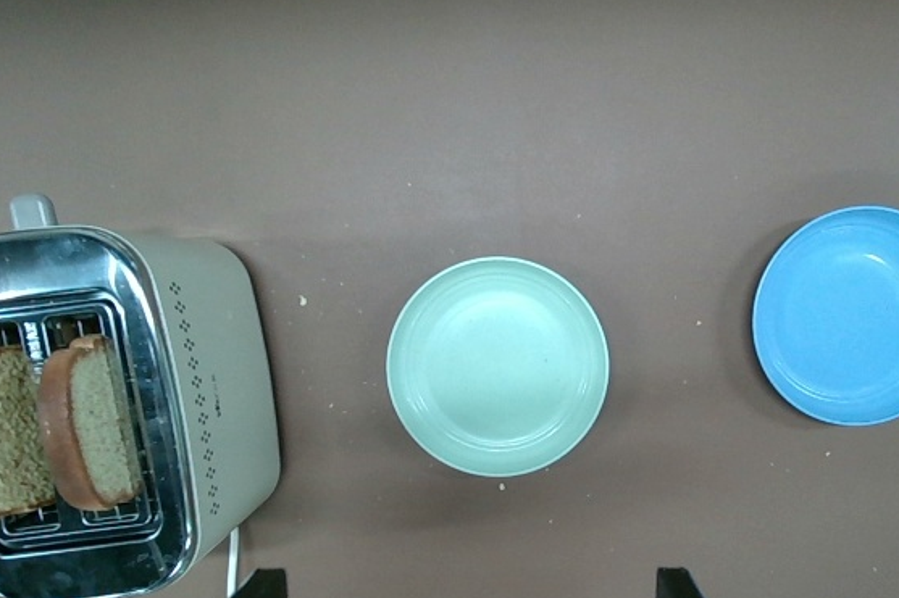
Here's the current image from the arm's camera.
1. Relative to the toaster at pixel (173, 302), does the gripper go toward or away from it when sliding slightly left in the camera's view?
toward
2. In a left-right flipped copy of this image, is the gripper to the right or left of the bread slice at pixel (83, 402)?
left
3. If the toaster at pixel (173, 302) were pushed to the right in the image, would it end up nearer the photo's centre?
yes
